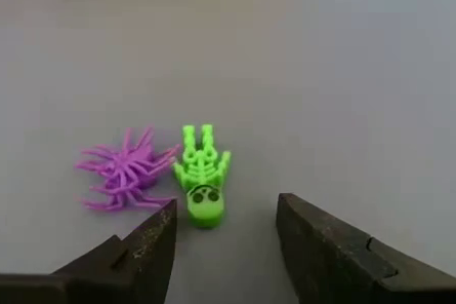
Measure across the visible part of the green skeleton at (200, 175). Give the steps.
Real size ≈ 1.6 cm
Edges: (176, 172), (224, 178)
Size in the image = √((224 - 176)² + (178 - 172)²) = 48 px
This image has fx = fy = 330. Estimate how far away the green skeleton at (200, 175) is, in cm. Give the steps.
Depth = focal length · real size / size in the image = 330 · 1.6 / 48 = 11.0 cm
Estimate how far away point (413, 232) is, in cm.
10.6
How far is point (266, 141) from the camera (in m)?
0.124
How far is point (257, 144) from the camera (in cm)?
12.3
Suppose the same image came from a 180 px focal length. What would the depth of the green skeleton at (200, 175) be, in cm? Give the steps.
Depth = focal length · real size / size in the image = 180 · 1.6 / 48 = 6.0 cm
